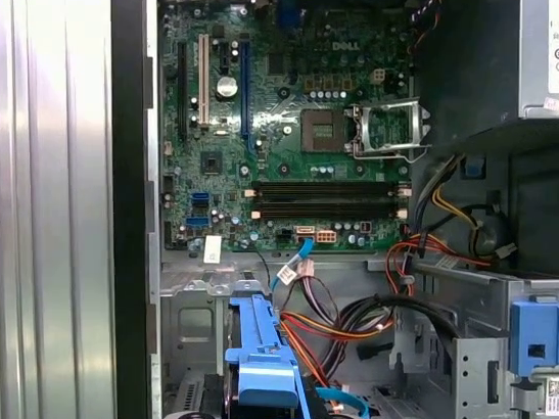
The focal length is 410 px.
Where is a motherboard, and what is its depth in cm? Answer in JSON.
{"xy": [269, 165], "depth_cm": 40.1}
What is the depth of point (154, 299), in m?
0.25
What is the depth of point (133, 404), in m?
0.25
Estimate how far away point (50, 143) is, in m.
0.41
